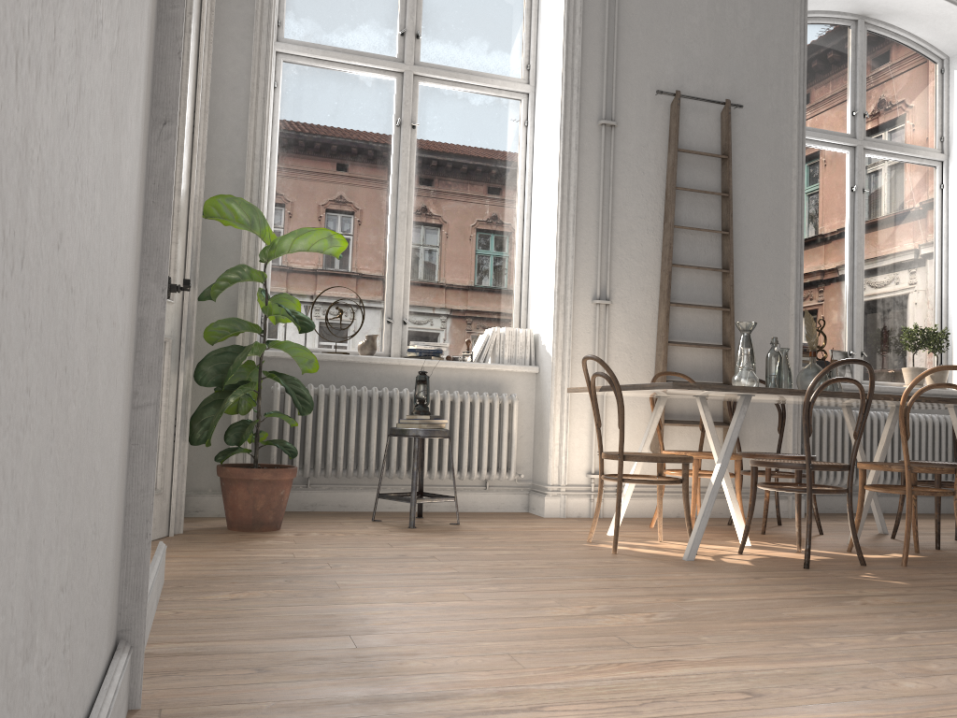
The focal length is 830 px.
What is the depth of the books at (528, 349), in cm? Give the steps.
Endpoints: (528, 328), (528, 366)
True size ≈ 24.8 cm
Size in the image = 366 − 328 = 38 px
Depth = focal length × true size ÷ size in the image = 830 × 24.8 ÷ 38 = 541.7 cm
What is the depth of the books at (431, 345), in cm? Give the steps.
Endpoints: (408, 344), (449, 346)
True size ≈ 26.1 cm
Size in the image = √((449 − 408)² + (346 − 344)²) = 41 px
Depth = focal length × true size ÷ size in the image = 830 × 26.1 ÷ 41 = 528.4 cm
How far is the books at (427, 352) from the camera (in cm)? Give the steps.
Endpoints: (407, 351), (442, 353)
True size ≈ 22.8 cm
Size in the image = √((442 − 407)² + (353 − 351)²) = 35 px
Depth = focal length × true size ÷ size in the image = 830 × 22.8 ÷ 35 = 540.7 cm
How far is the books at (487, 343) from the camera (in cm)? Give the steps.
Endpoints: (491, 327), (487, 363)
True size ≈ 23.7 cm
Size in the image = √((491 − 487)² + (363 − 327)²) = 36 px
Depth = focal length × true size ÷ size in the image = 830 × 23.7 ÷ 36 = 546.4 cm
